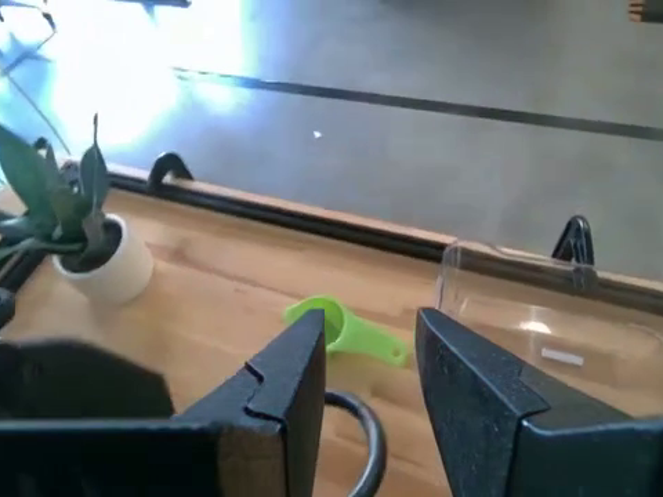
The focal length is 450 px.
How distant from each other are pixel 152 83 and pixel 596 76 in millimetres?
2189

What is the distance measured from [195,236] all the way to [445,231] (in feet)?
3.686

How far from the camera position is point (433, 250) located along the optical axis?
55.3 centimetres

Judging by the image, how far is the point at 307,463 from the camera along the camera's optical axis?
0.249ft

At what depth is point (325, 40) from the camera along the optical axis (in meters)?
2.411

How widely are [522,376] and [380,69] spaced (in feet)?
7.552

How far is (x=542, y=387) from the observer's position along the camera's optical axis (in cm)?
6.7

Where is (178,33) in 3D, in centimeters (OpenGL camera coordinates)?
(-92.3, 129.9, -270.4)

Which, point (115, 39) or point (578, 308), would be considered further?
point (115, 39)

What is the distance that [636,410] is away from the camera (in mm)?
432

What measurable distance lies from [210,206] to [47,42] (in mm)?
3082

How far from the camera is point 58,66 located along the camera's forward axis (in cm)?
271.1

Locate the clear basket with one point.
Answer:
(573, 332)

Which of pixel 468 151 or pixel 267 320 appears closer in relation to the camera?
pixel 267 320

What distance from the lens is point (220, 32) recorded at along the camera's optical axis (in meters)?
2.639

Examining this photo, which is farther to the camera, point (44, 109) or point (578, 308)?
point (44, 109)

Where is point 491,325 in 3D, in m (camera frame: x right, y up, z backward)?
(0.179, -0.086, -0.502)

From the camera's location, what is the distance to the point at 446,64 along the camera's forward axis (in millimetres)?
2128
